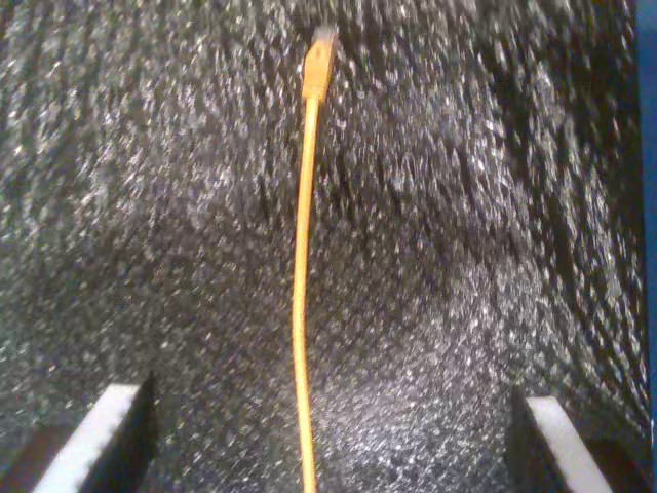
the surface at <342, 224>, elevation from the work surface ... 0.0 cm
